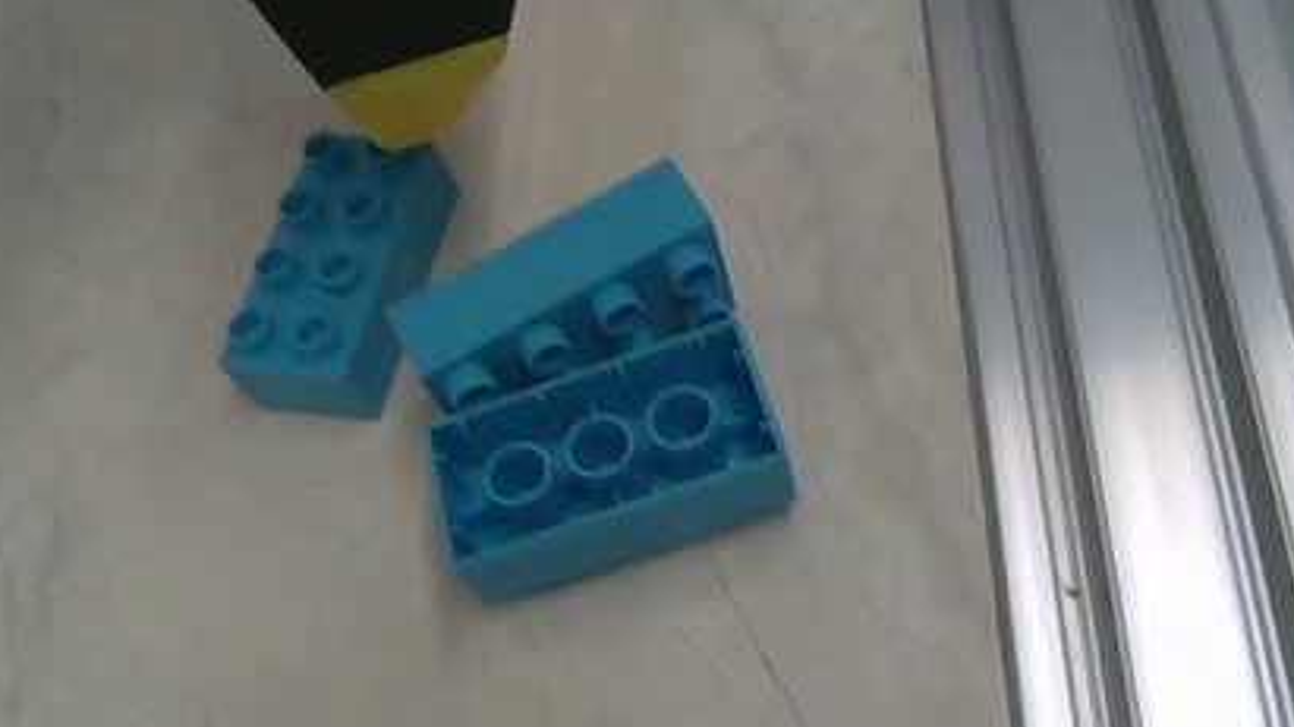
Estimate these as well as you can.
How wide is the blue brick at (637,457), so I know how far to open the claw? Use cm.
about 3.6 centimetres
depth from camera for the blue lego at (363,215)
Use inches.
about 10.5 inches
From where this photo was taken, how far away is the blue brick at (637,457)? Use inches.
about 9.0 inches
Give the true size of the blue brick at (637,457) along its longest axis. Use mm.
about 64 millimetres
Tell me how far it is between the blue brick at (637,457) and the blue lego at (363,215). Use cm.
about 8.8 centimetres
